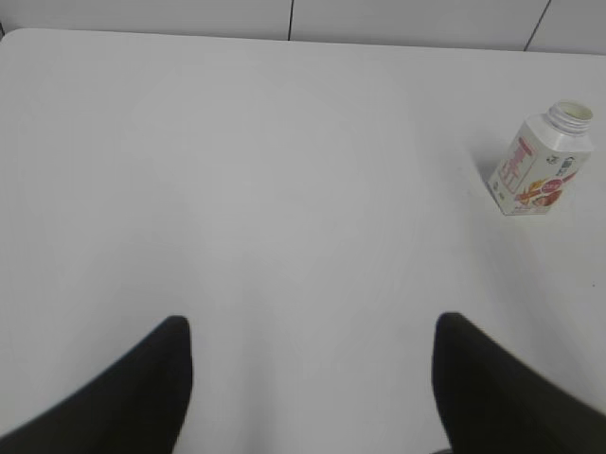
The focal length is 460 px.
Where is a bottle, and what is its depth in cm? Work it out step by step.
Pixel: (552, 146)
Edges: (513, 140), (572, 177)
Size in the image = sqrt((572 - 513)^2 + (177 - 140)^2) = 70 px
Physical size ≈ 6.2 cm
Distance = focal length * physical size / size in the image = 460 * 6.2 / 70 = 40.7 cm
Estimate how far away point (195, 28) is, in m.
0.643
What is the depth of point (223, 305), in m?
0.368
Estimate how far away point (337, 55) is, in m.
0.653
